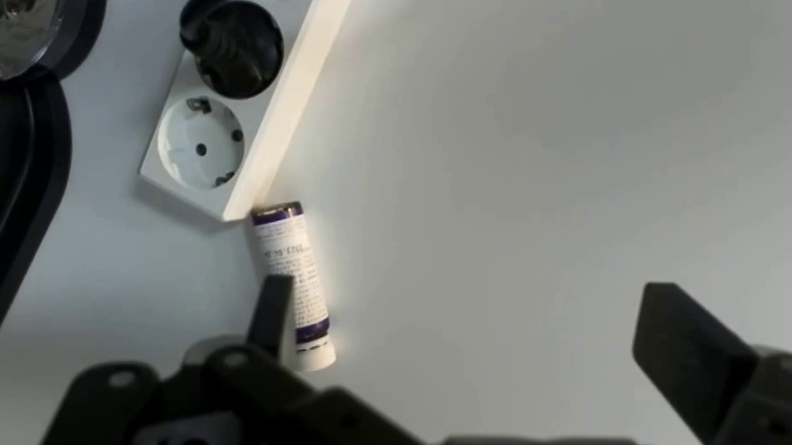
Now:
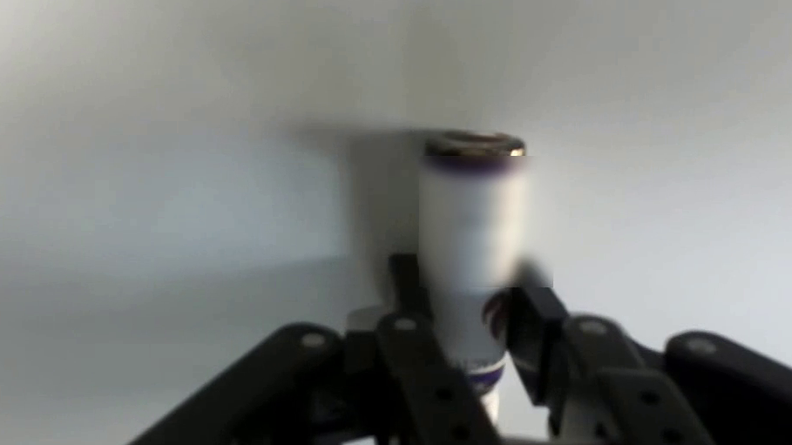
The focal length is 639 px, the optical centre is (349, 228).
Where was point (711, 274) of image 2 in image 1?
[782, 192]
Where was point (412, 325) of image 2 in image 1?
on the gripper
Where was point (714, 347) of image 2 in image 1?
on the gripper
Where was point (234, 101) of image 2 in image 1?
[441, 141]
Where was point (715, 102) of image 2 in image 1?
[743, 79]
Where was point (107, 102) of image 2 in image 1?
[377, 155]
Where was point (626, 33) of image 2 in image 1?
[665, 53]
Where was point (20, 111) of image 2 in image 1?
[338, 168]
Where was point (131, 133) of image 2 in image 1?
[390, 169]
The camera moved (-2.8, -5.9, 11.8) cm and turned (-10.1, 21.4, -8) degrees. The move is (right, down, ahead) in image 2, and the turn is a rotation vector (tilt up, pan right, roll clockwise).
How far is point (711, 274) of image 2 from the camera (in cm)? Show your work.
In image 1: (782, 192)
Lens distortion: small
Corrected for the turn = (782, 192) rotated by (10.1, -21.4, 8) degrees = (505, 128)
Shift in x = 505 - 711 = -206 px
Pixels from centre = 505 - 349 = 156 px
Depth = (focal length * move right - pixels from centre * move ahead) / shift = (639 * (-2.8) - 156 * 11.8) / (-206) = (-1789.2 - 1840.8) / (-206) = -3630 / (-206) = 17.6 cm
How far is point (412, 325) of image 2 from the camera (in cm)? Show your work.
In image 1: it moves with the camera, so can't triangulate
Depth: about 12.8 cm
